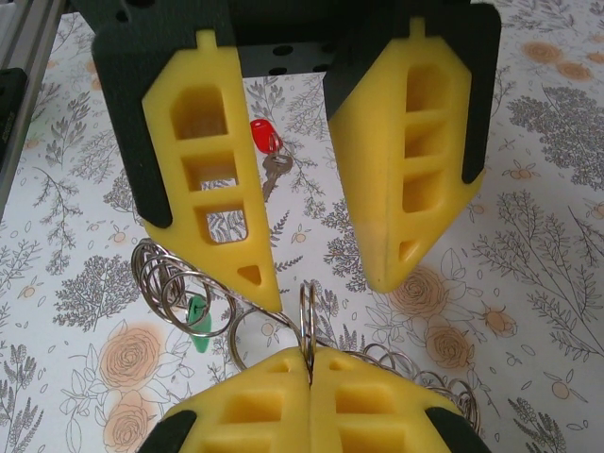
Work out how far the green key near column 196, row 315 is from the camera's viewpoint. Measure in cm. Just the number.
23.7
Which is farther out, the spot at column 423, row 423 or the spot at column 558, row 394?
spot at column 558, row 394
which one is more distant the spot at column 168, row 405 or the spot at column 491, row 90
spot at column 168, row 405
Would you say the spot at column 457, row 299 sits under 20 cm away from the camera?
no
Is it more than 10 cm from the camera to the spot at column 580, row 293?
yes
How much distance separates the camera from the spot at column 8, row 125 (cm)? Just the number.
37.3
